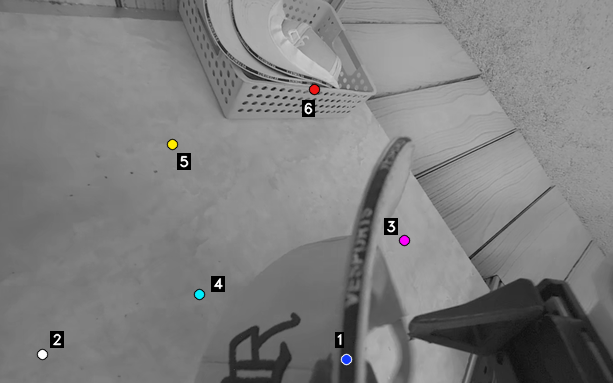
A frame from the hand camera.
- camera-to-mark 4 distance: 32.0cm
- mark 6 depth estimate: 45.9cm
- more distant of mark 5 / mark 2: mark 5
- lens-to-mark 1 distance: 6.3cm
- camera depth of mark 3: 55.0cm
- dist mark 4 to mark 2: 11.8cm
